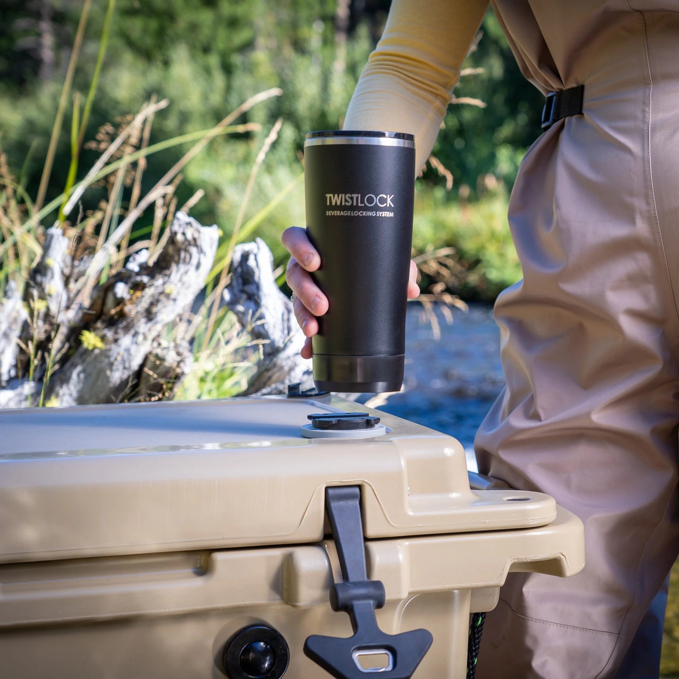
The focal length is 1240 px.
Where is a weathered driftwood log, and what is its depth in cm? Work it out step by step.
Position in the image: (136, 318)
Edges: (69, 404), (212, 226)
Size in pixels = sqrt((212 - 69)**2 + (404 - 226)**2) = 228 px
Physical size ~ 24.7 cm
Depth = focal length * physical size / size in pixels = 1240 * 24.7 / 228 = 134.3 cm
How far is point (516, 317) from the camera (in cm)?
109.3
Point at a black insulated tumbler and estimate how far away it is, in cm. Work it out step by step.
Position in the image: (361, 255)
Edges: (359, 132), (361, 391)
Size in pixels = sqrt((361 - 359)**2 + (391 - 132)**2) = 259 px
Physical size ~ 20.9 cm
Depth = focal length * physical size / size in pixels = 1240 * 20.9 / 259 = 100.1 cm
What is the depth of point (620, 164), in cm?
104.7
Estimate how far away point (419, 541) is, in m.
0.979
